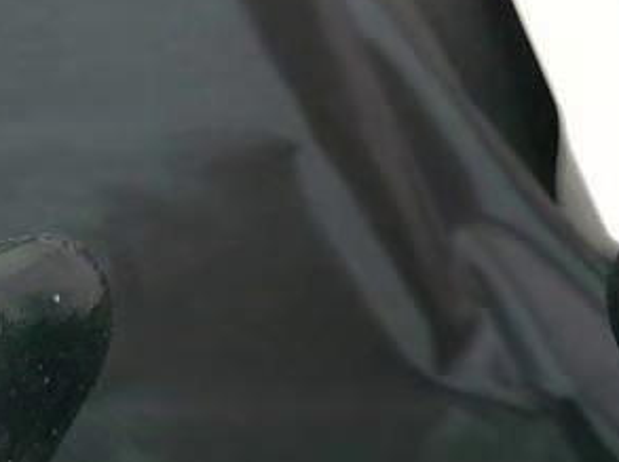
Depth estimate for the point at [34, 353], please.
Roughly 8.0 cm.
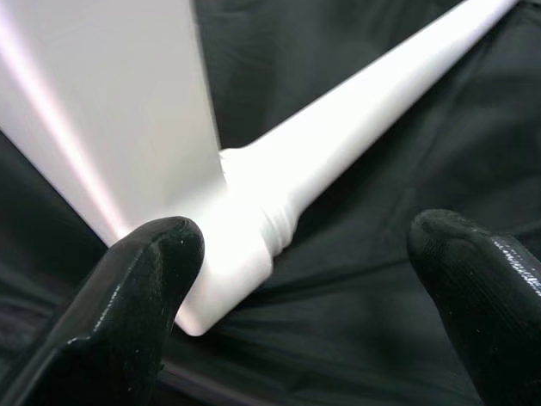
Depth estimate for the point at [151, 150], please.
Roughly 8.9 cm.
